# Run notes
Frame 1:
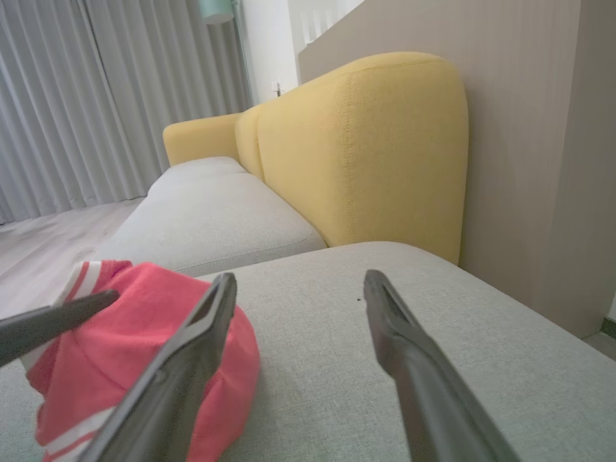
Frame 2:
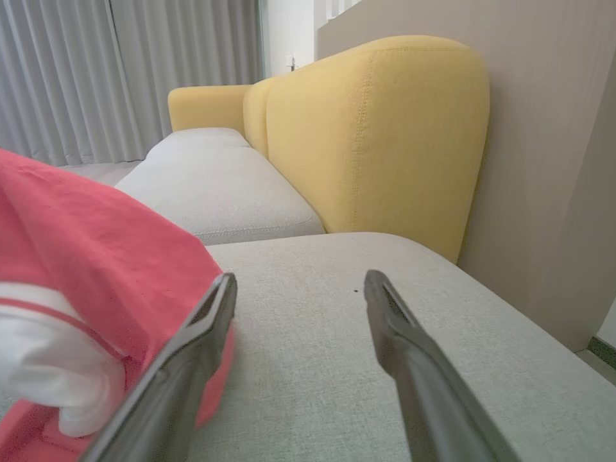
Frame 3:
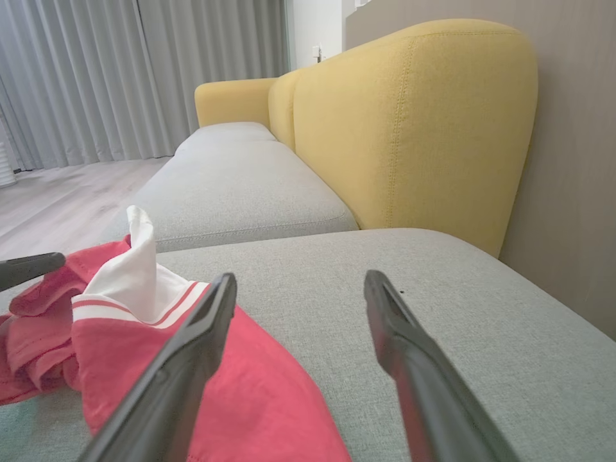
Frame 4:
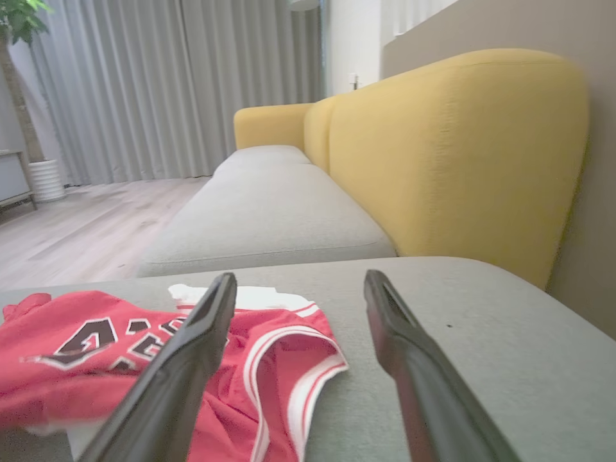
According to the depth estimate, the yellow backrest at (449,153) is 0.58 metres from the camera.
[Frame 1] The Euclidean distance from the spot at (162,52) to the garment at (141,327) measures 3.73 metres.
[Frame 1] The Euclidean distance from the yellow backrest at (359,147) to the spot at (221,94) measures 3.23 metres.
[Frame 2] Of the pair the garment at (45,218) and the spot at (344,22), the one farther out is the spot at (344,22).
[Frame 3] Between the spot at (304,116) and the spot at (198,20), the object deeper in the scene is the spot at (198,20).
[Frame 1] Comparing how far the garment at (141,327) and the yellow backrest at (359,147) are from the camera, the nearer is the garment.
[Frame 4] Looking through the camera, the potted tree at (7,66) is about 2.52 metres away.
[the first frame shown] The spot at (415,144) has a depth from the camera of 0.66 metres.
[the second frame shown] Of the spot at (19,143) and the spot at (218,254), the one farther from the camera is the spot at (19,143).
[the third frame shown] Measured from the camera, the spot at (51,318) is 0.23 metres away.
